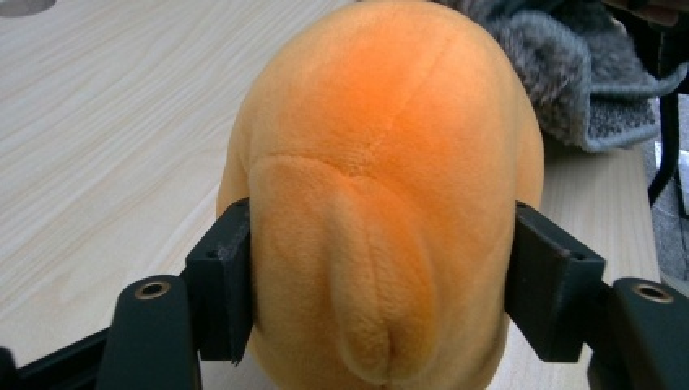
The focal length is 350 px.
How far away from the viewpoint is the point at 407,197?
0.210 feet

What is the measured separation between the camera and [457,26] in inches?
2.92

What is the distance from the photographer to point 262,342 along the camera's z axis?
78 millimetres

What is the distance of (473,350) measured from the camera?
0.075 m

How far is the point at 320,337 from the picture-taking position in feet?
0.227

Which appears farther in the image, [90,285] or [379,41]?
[90,285]

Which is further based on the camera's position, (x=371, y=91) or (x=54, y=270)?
(x=54, y=270)

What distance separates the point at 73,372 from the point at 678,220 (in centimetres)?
131.0

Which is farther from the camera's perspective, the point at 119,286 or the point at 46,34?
the point at 46,34

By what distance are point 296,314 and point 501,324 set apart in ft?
0.159

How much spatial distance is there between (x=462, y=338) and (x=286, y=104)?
5.9cm

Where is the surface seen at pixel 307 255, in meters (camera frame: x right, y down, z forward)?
(-0.007, 0.012, 0.067)

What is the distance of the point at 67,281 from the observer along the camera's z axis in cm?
16.0

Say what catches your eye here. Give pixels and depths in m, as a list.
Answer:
- plush toy [382, 163]: 0.064 m

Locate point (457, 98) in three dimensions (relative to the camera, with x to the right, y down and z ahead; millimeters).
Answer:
(21, -18, 66)

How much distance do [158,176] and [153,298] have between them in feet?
0.518

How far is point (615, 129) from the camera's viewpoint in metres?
0.155

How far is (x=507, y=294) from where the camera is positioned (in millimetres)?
82
